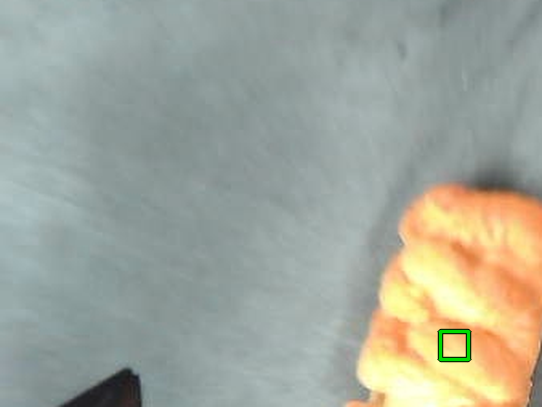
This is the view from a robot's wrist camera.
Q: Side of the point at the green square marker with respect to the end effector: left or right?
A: Right.
